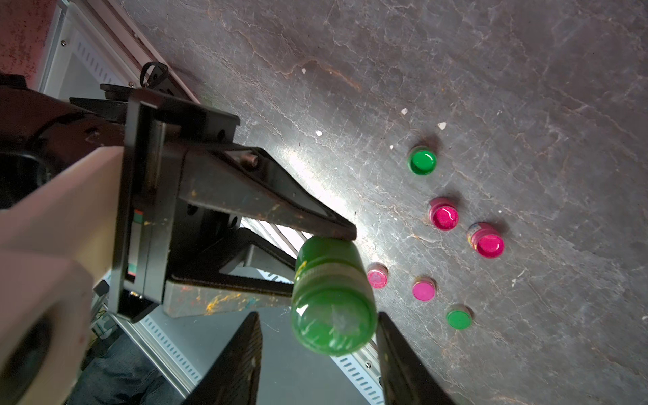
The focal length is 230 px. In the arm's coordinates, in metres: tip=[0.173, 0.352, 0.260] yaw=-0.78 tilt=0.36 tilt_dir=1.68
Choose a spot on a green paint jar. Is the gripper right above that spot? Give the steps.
Green paint jar: at (326, 259)
Going straight down, the gripper lands at: (321, 327)
Error right in the image ≈ 0.000 m
Error up in the image ≈ 0.027 m
Image right, in the arm's axes = (cos(yaw), sin(yaw)) = (cos(-0.78), sin(-0.78)) = (0.711, -0.703)
Image up, in the arm's axes = (-sin(yaw), cos(yaw)) = (0.703, 0.711)
Move = error right * image right + error up * image up = 0.000 * (0.711, -0.703) + 0.027 * (0.703, 0.711) = (0.019, 0.019) m
Goal = tip + move = (0.173, 0.352) + (0.019, 0.019) = (0.192, 0.371) m
Distance to move = sqrt(0.019^2 + 0.019^2) = 0.027 m
Lined up (within 0.02 m)? 0.027 >= 0.02, so no
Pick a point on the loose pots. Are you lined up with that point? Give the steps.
Loose pots: at (443, 215)
Going straight down, the gripper lands at: (321, 327)
Error right in the image ≈ 0.094 m
Error up in the image ≈ -0.014 m (measured parallel to the ground, though from here the point appears above the landing spot)
Image right, in the arm's axes = (cos(yaw), sin(yaw)) = (cos(-0.78), sin(-0.78)) = (0.711, -0.703)
Image up, in the arm's axes = (-sin(yaw), cos(yaw)) = (0.703, 0.711)
Move = error right * image right + error up * image up = 0.094 * (0.711, -0.703) + (-0.014) * (0.703, 0.711) = (0.057, -0.076) m
Goal = tip + move = (0.173, 0.352) + (0.057, -0.076) = (0.230, 0.276) m
Distance to move = sqrt(0.057^2 + (-0.076)^2) = 0.095 m
Lined up (within 0.02 m)? 0.095 >= 0.02, so no
